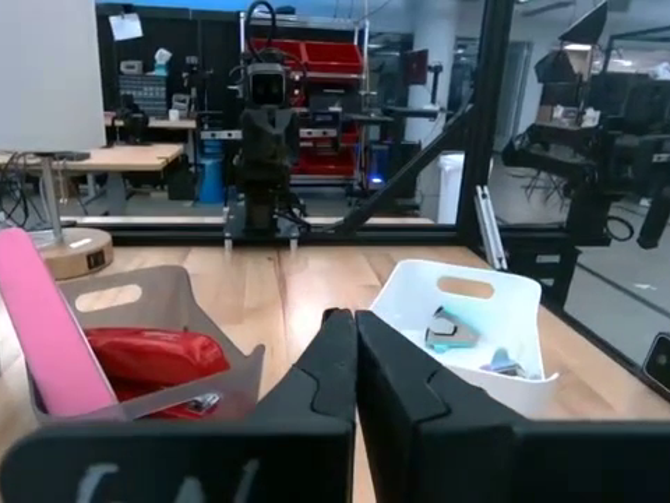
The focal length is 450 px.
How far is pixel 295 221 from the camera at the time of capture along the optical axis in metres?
0.778

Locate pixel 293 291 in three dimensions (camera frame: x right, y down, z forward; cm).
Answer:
(-5.4, 5.2, 58.6)

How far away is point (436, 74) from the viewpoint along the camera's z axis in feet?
13.211

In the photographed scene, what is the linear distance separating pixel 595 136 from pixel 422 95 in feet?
11.939

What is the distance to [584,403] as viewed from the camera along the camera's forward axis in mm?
399

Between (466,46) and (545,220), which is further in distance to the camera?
(466,46)

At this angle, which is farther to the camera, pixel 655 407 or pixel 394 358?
pixel 655 407

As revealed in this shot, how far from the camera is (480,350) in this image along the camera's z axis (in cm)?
46.8

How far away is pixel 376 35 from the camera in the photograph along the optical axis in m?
4.510

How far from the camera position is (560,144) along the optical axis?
834mm

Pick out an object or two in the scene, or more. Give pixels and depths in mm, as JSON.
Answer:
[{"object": "pink stapler", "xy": [41, 329], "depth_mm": 266}]

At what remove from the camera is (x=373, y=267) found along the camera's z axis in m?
0.685

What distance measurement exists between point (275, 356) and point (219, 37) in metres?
4.535

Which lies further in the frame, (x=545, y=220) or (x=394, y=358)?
(x=545, y=220)

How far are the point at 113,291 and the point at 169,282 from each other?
0.164 ft

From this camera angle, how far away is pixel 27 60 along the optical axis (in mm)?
506

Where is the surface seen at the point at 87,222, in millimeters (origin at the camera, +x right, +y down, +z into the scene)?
(-442, -51, 783)

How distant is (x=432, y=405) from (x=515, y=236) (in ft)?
2.652
